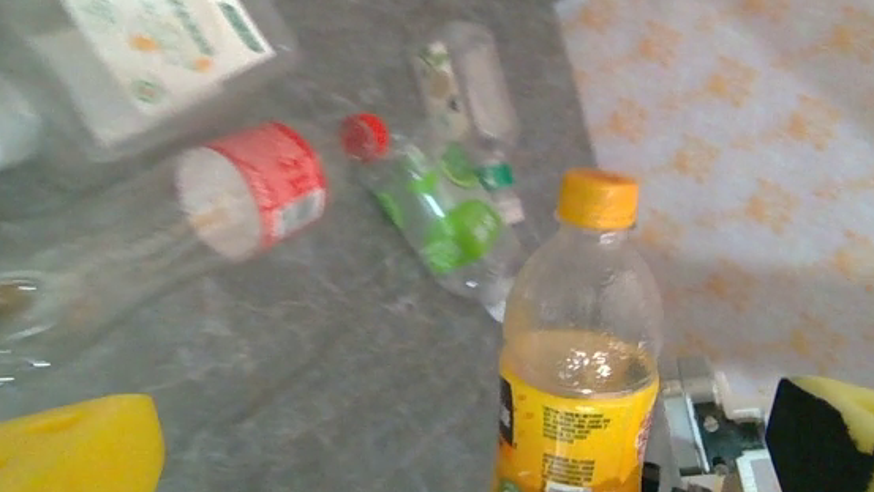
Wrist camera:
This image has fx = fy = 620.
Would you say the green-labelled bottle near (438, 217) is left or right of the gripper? Left.
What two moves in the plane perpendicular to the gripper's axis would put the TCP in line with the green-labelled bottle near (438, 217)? 16 millimetres to the left / 131 millimetres down.
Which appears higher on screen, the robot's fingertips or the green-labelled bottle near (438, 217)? The green-labelled bottle near (438, 217).
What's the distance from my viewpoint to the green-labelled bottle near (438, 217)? 413 millimetres.
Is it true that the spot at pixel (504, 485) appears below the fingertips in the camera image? Yes.
